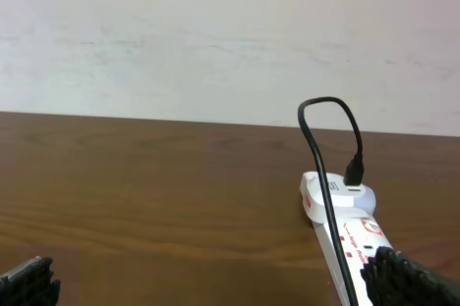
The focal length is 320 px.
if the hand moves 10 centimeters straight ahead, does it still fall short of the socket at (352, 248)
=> yep
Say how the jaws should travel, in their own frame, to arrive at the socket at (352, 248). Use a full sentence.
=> Move the gripper 14.2 centimeters to the right, 12.5 centimeters down and 17.2 centimeters forward.
